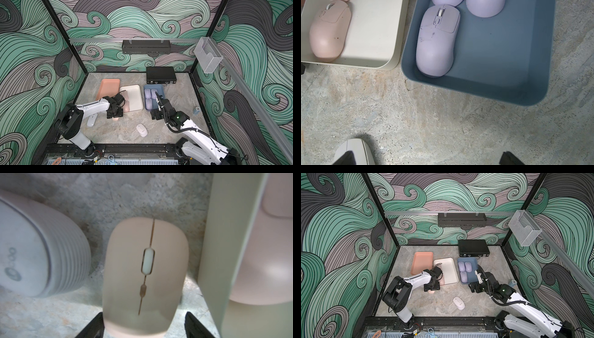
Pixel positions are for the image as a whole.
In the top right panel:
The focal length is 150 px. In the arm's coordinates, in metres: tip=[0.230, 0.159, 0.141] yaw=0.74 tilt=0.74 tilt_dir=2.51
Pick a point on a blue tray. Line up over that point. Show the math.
Blue tray: at (510, 57)
Going straight down, the gripper lands at: (442, 136)
Error right in the picture ≈ 0.105 m
Error up in the picture ≈ 0.110 m
Picture right, in the arm's axes = (cos(yaw), sin(yaw)) = (cos(0.74), sin(0.74)) = (0.738, 0.674)
Picture up, in the arm's axes = (-sin(yaw), cos(yaw)) = (-0.674, 0.738)
Move = error right · picture right + error up · picture up = 0.105 · (0.738, 0.674) + 0.110 · (-0.674, 0.738) = (0.003, 0.152) m
New position = tip + move = (0.230, 0.159) + (0.003, 0.152) = (0.233, 0.311) m
Length of the move = √(0.003² + 0.152²) = 0.152 m
Already lined up (within 0.02 m)? 0.152 ≥ 0.02, so no
